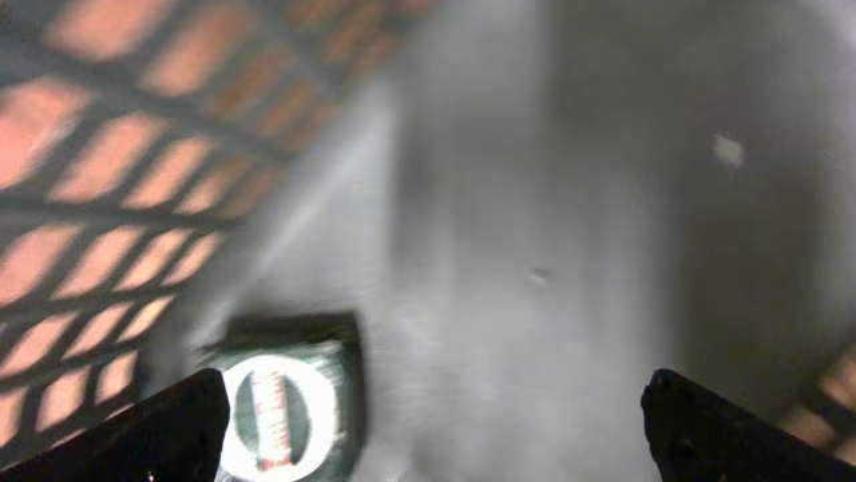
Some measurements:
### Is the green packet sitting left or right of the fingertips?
Left

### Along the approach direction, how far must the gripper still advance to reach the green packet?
7.7 centimetres

